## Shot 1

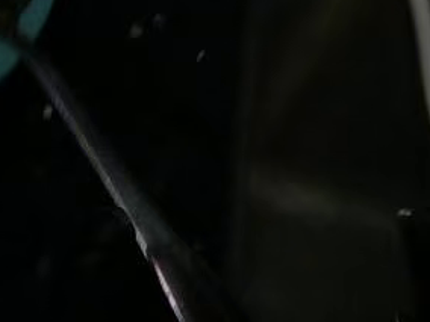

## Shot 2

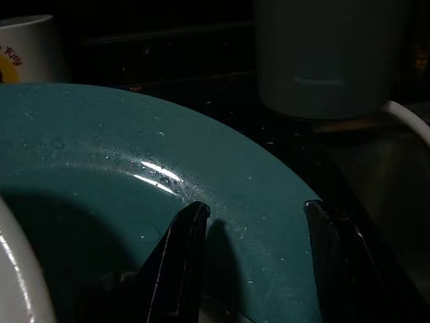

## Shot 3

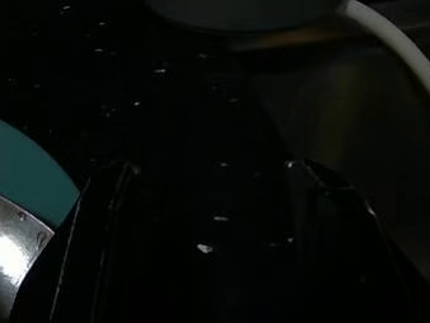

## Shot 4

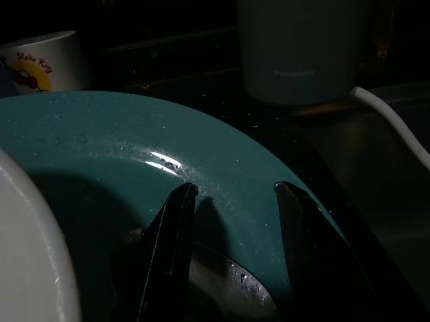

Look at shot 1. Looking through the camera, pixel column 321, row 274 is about 44.6 centimetres away.
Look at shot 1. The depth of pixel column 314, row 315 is 42.7 centimetres.
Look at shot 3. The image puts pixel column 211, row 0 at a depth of 25.4 centimetres.
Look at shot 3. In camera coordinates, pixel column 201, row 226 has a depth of 15.0 centimetres.
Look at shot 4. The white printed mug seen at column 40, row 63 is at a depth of 26.9 centimetres.
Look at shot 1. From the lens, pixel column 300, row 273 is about 44.1 centimetres away.
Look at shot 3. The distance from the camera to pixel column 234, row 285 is 13.1 centimetres.
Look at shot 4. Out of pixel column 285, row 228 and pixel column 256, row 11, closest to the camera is pixel column 285, row 228.
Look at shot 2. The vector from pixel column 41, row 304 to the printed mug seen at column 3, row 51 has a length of 27.4 centimetres.
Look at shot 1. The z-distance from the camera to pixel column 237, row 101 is 22.4 centimetres.
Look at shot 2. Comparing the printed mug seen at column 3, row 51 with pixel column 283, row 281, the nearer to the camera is pixel column 283, row 281.
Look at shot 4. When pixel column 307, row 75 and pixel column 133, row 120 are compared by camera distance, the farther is pixel column 307, row 75.
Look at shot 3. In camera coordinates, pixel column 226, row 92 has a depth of 21.4 centimetres.
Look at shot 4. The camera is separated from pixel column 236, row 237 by 11.2 centimetres.
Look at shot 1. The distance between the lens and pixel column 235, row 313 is 11.3 centimetres.
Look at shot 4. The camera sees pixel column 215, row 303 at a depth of 9.7 centimetres.
